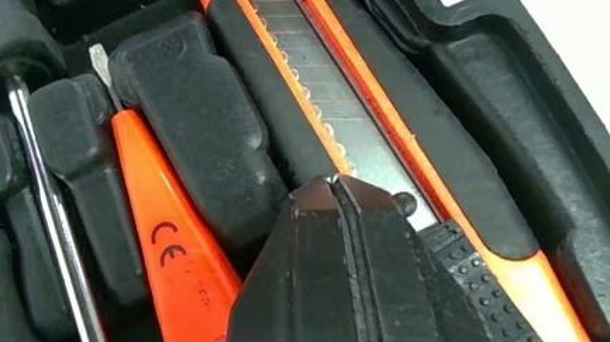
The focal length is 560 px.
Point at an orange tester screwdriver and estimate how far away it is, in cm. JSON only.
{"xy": [168, 242], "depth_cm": 10.4}
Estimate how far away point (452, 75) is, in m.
0.109
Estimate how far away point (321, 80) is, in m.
0.115
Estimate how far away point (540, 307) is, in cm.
9.6
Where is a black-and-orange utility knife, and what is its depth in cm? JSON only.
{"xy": [323, 103], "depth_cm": 11.3}
